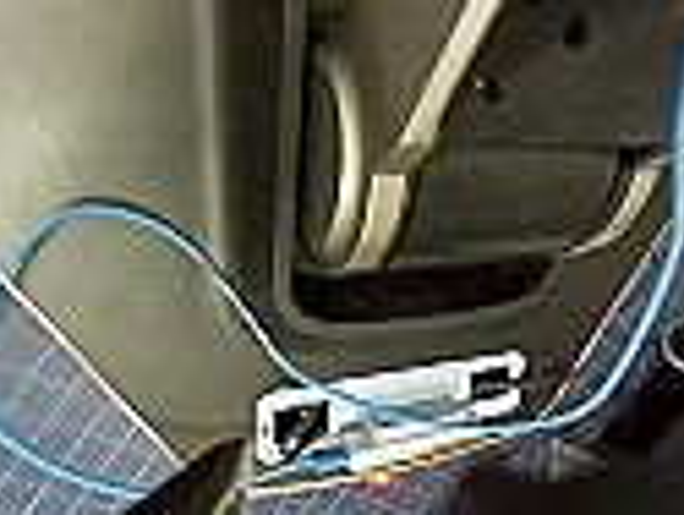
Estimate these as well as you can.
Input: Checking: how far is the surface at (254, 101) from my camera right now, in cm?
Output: 26.7 centimeters
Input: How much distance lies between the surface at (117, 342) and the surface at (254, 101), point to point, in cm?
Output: 15.8 centimeters
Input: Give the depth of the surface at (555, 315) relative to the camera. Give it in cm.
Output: 39.4 centimeters
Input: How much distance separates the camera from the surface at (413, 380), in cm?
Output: 35.9 centimeters
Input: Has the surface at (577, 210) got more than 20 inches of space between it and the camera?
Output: No
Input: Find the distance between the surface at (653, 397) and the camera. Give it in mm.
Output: 1112 millimeters
